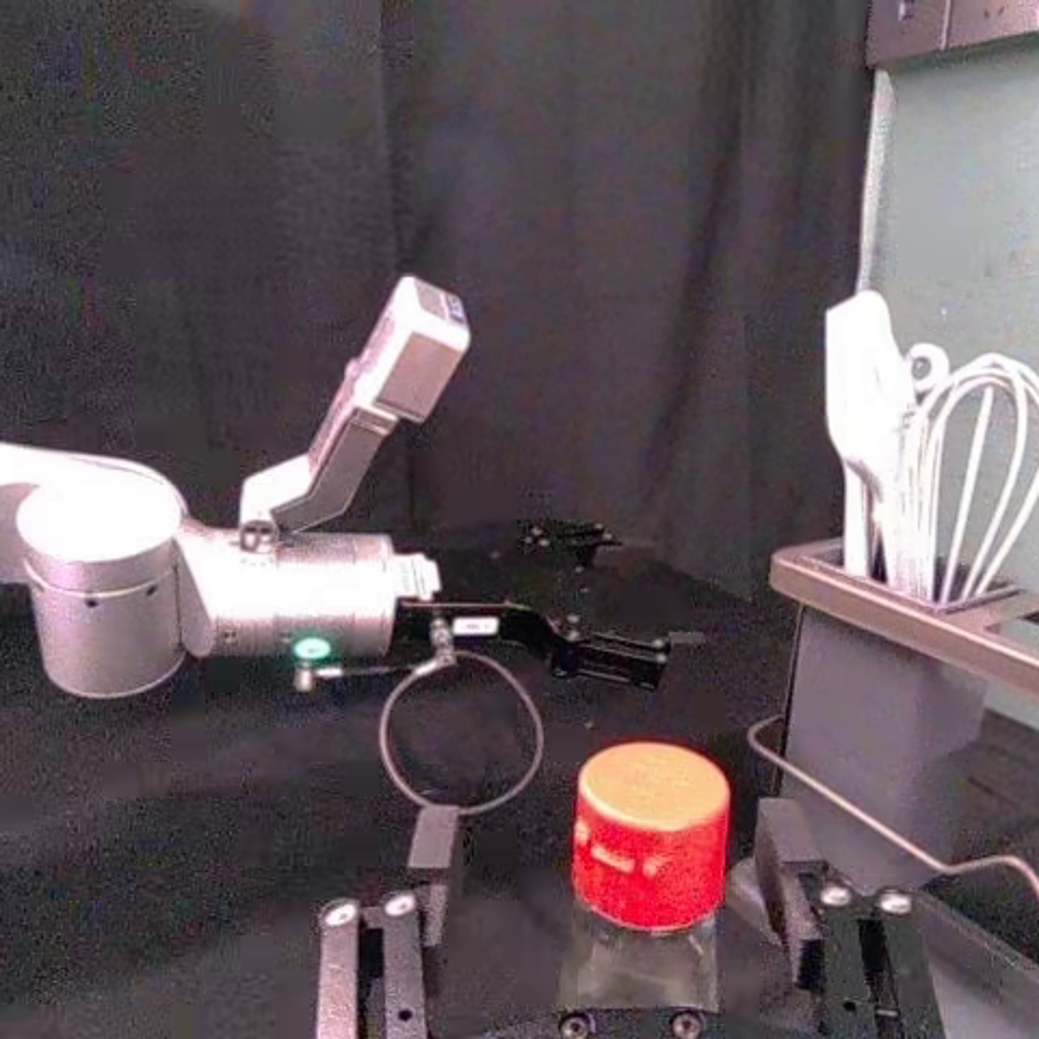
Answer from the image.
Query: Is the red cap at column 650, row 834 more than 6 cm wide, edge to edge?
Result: No.
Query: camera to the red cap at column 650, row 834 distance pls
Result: 14.8 cm.
